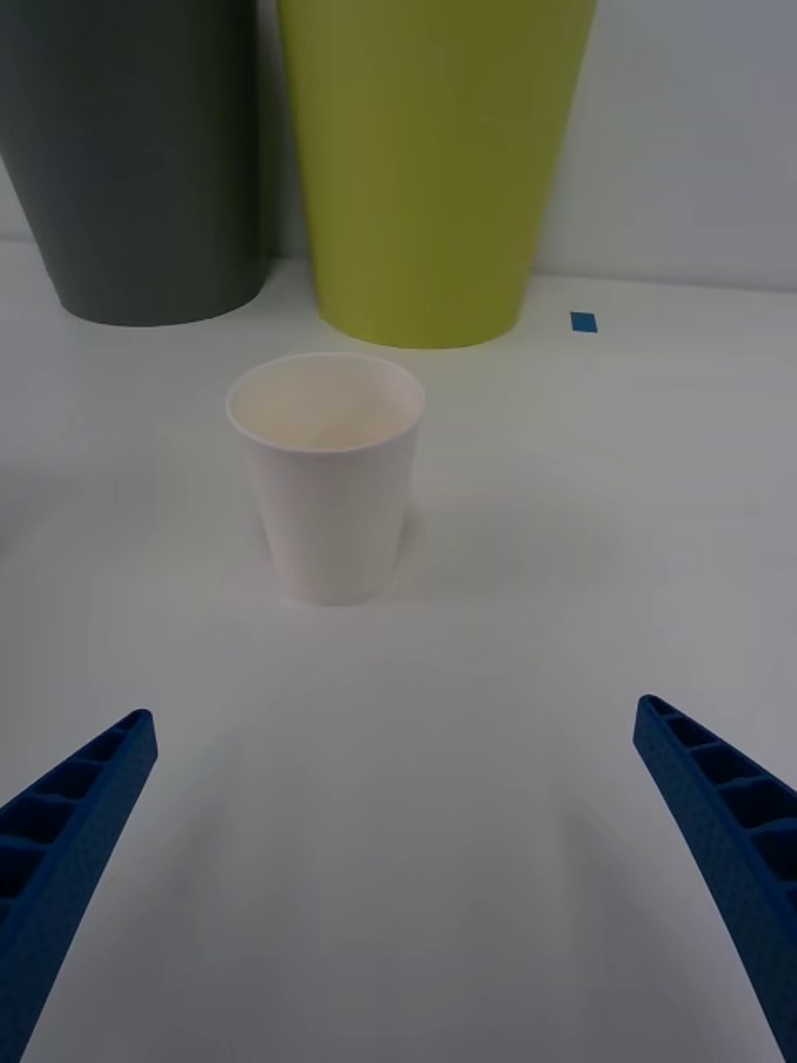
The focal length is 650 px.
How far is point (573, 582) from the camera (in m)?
0.28
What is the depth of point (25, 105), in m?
0.36
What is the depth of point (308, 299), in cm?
51.9
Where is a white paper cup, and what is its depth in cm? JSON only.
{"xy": [331, 462], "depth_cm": 20.9}
